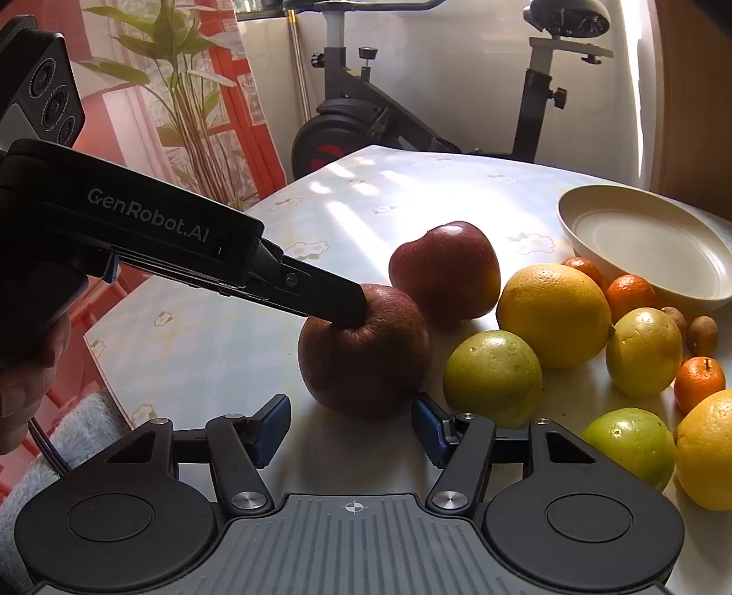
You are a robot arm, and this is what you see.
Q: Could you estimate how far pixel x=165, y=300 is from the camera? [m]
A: 0.321
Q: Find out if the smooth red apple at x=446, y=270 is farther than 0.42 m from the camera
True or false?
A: false
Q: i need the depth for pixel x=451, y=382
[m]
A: 0.150
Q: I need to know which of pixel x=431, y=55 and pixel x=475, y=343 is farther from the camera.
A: pixel x=431, y=55
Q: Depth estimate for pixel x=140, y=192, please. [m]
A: 0.082
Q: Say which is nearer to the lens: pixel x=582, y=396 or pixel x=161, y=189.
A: pixel x=161, y=189
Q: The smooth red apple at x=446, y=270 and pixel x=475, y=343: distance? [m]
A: 0.047
